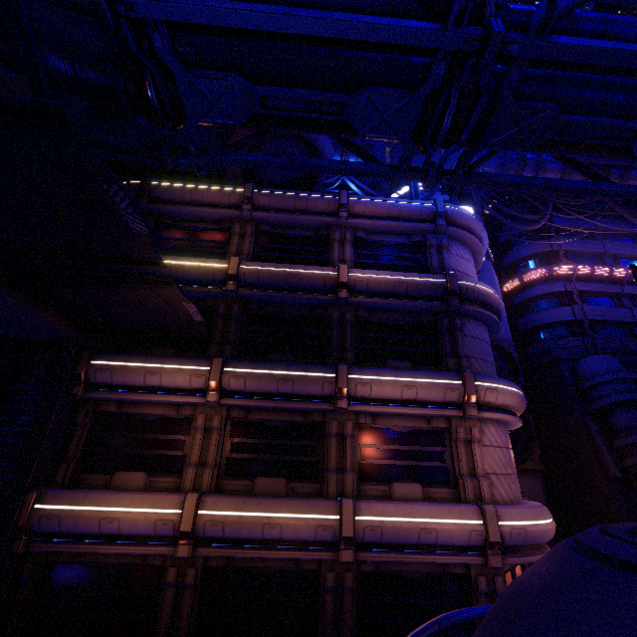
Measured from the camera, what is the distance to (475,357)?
14.3 metres

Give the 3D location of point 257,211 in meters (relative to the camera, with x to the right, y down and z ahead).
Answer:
(-3.07, -5.36, 15.96)

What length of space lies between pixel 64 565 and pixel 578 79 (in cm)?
1831

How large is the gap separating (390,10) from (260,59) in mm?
2128

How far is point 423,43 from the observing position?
4242 mm

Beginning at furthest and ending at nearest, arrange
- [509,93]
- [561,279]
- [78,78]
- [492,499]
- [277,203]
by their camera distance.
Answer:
1. [561,279]
2. [277,203]
3. [492,499]
4. [78,78]
5. [509,93]

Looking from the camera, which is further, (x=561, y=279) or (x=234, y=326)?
(x=561, y=279)

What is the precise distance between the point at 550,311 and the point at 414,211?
2157cm

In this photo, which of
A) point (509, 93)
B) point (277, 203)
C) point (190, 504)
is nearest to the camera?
point (509, 93)

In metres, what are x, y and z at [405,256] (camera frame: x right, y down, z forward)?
(4.51, -3.22, 16.50)

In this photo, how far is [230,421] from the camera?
40.9 ft

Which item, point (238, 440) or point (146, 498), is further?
point (238, 440)

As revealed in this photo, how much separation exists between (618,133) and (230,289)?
12.3 meters

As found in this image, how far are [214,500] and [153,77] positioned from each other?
11211mm

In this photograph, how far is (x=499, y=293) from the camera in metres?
26.7

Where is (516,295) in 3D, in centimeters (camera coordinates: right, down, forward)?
(2043, -242, 3294)

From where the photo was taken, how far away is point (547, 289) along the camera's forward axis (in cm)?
3020

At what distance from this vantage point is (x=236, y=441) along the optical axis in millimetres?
12234

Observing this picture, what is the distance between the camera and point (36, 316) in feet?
31.6

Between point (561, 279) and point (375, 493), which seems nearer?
point (375, 493)

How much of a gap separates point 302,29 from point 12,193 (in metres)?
6.14

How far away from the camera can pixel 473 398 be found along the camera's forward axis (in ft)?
40.4

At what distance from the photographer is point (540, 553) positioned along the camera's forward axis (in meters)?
11.1
